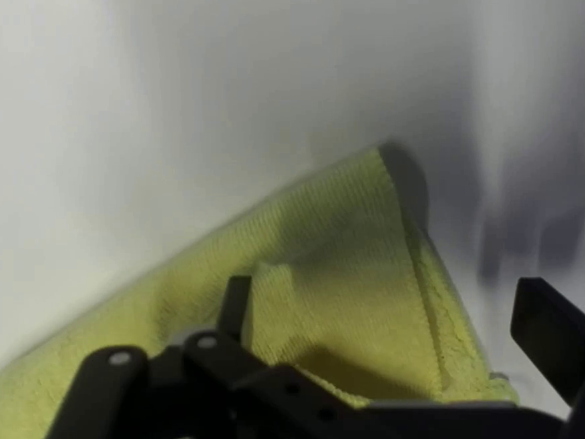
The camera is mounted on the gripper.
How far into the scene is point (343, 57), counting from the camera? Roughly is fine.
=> Looks like 15 centimeters.
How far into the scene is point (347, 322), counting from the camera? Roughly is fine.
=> Looks like 19 centimeters.
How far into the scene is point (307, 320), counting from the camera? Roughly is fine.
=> Looks like 19 centimeters.
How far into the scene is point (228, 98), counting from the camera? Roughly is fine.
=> Looks like 16 centimeters.
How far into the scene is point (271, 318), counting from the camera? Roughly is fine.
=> Looks like 19 centimeters.
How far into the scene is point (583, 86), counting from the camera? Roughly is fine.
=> Looks like 15 centimeters.
